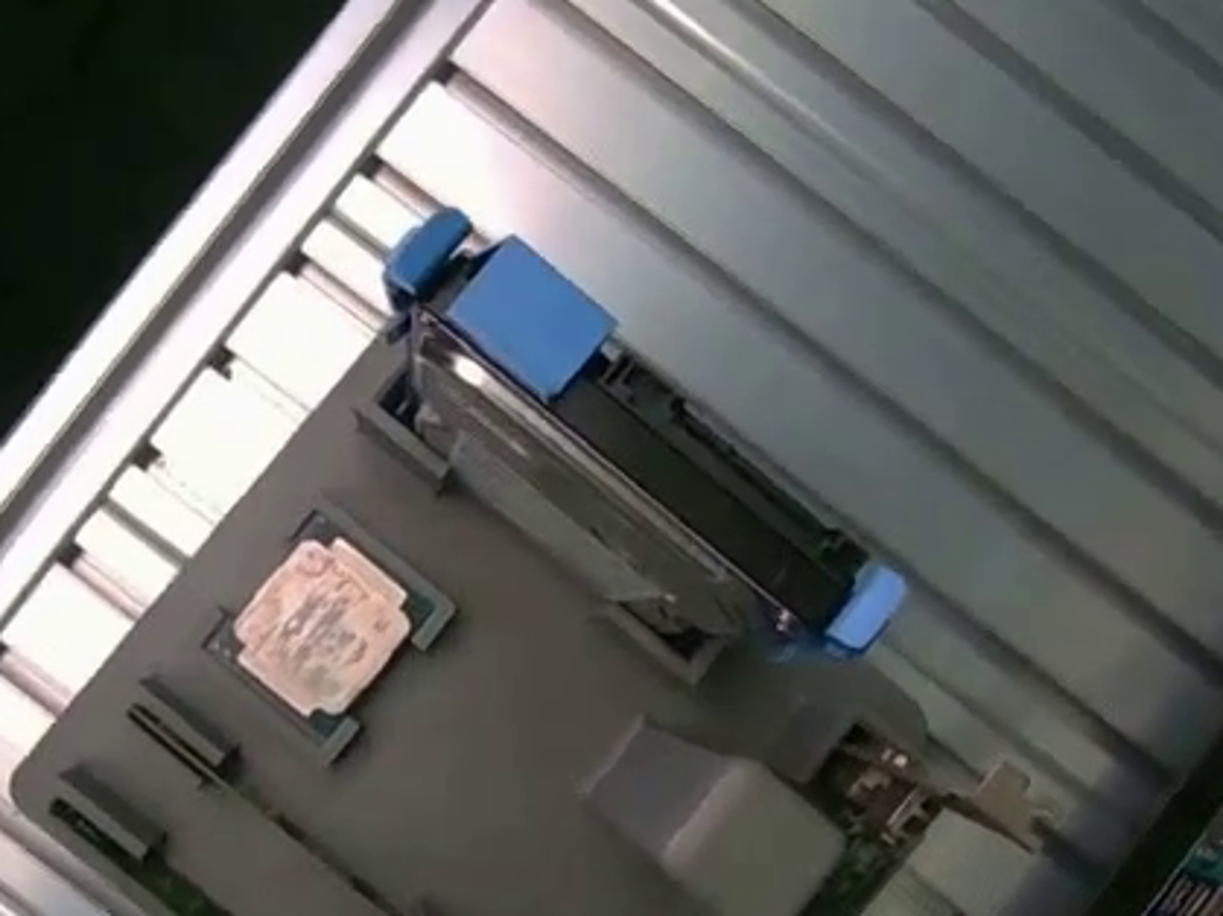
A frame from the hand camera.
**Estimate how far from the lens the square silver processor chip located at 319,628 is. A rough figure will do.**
35 cm

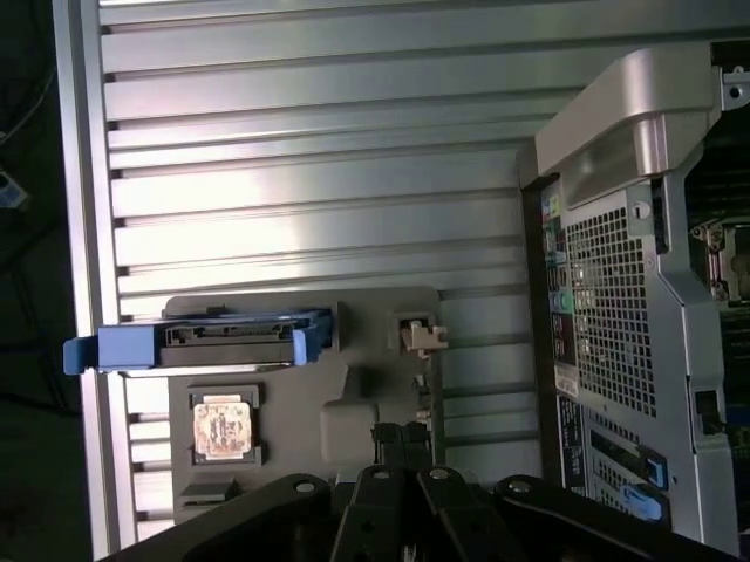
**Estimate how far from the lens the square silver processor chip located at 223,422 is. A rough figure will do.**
35 cm

